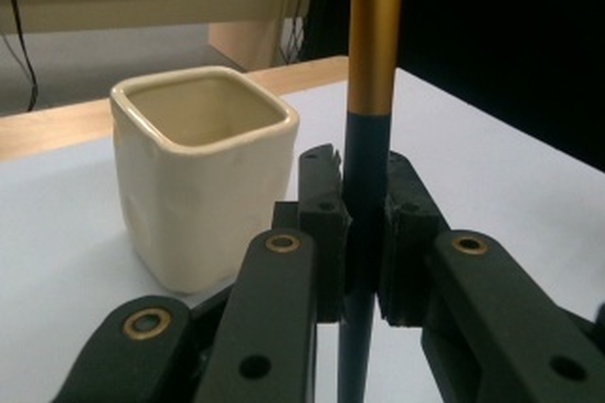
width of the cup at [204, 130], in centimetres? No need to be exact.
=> 10 cm
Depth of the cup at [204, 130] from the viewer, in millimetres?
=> 267 mm
